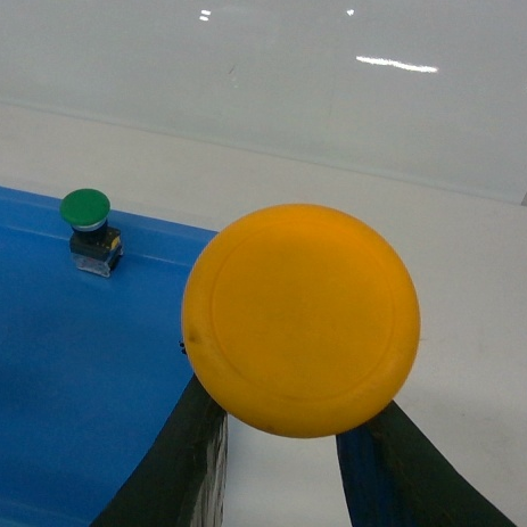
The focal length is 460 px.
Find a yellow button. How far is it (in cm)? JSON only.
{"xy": [302, 311], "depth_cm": 6.9}
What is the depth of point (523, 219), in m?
0.495
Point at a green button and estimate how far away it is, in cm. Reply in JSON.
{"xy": [84, 207], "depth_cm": 34.6}
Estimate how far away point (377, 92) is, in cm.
49.3
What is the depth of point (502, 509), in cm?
31.2
